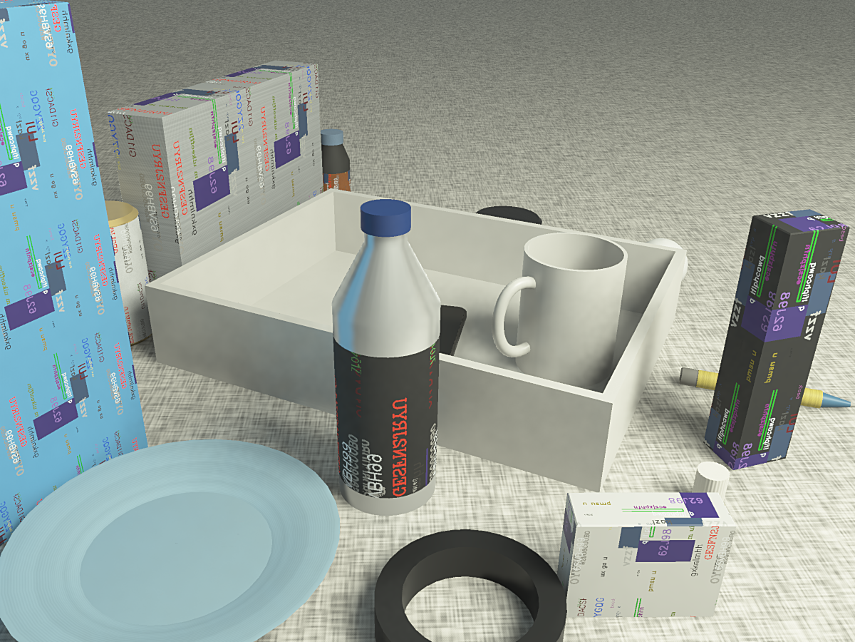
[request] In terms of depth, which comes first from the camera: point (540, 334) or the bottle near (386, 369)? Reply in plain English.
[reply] It looks like the bottle near (386, 369) is nearer.
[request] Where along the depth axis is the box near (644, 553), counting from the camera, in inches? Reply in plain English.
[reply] Somewhere near 17.1 inches.
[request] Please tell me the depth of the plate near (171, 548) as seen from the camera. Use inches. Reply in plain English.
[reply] Close to 19.5 inches.
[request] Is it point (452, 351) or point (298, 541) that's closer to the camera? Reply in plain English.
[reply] Should be point (298, 541).
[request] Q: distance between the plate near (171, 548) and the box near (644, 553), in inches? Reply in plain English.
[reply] I'd say 11.3 inches.
